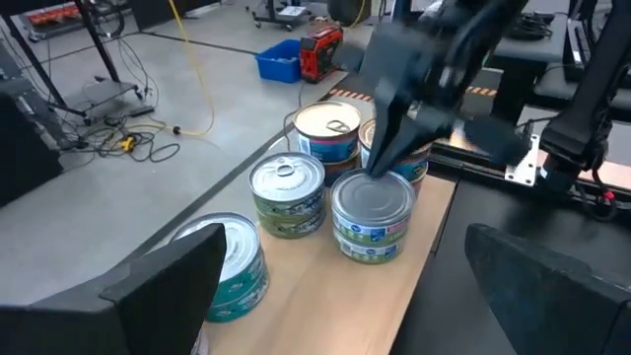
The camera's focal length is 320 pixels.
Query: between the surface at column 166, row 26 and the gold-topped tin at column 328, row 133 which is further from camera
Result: The surface at column 166, row 26.
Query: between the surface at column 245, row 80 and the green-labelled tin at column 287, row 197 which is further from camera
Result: The surface at column 245, row 80.
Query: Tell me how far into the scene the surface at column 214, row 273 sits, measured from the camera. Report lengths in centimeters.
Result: 10 cm.
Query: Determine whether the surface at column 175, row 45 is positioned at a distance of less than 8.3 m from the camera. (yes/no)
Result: Yes.
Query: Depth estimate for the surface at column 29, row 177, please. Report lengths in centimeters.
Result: 201 cm.
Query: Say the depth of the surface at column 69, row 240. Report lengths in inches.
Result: 68 in.
